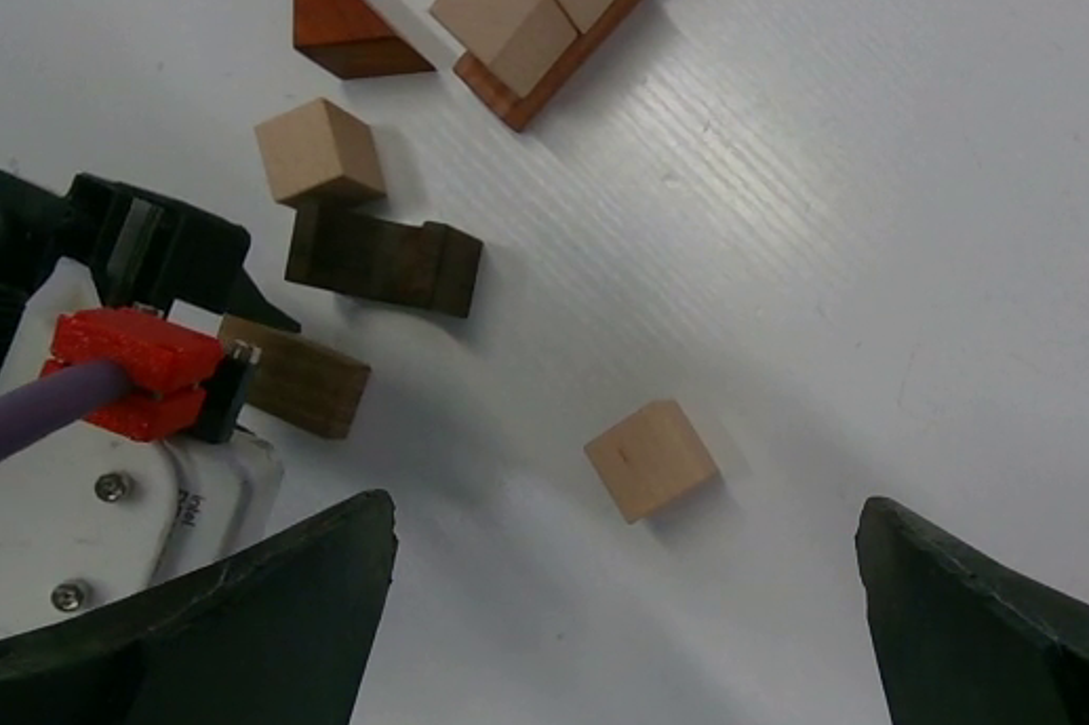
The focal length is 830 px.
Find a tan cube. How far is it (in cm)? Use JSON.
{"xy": [321, 157], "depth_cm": 28.9}
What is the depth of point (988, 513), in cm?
26.9
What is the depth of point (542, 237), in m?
0.302
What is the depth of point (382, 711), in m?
0.317
